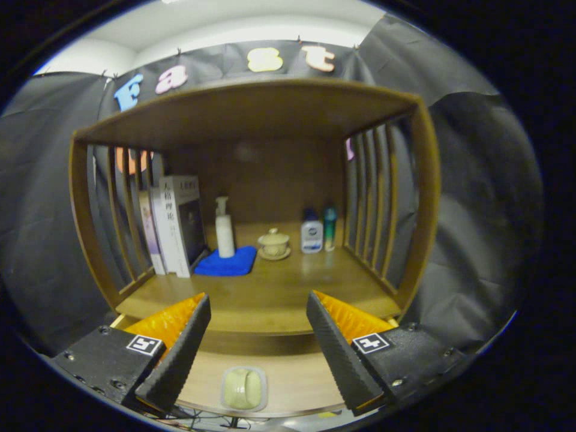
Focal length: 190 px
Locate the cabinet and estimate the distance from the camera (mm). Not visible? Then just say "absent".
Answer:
x=255, y=180, 519 mm
